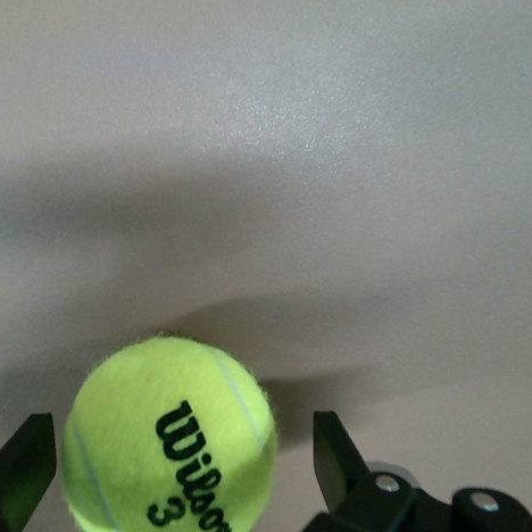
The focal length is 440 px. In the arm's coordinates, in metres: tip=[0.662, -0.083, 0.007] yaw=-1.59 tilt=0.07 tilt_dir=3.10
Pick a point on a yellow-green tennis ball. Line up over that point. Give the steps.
Yellow-green tennis ball: pixel (168, 447)
Spot straight below the gripper: (184, 421)
Error right in the picture ~ -0.001 m
Error up in the picture ~ 0.015 m, after correcting for the viewing angle (in raw pixels, the point is below the landing spot)
Picture right, in the arm's axes = (cos(yaw), sin(yaw)) = (cos(-1.59), sin(-1.59)) = (-0.019, -1.000)
Picture up, in the arm's axes = (-sin(yaw), cos(yaw)) = (1.000, -0.019)
Move = error right * picture right + error up * picture up = -0.001 * (-0.019, -1.000) + 0.015 * (1.000, -0.019) = (0.015, 0.001) m
Goal = tip + move = (0.662, -0.083) + (0.015, 0.001) = (0.677, -0.082) m
Length of the move = sqrt(0.015**2 + 0.001**2) = 0.015 m
Already lined up (within 0.02 m)? 0.015 < 0.02, so yes
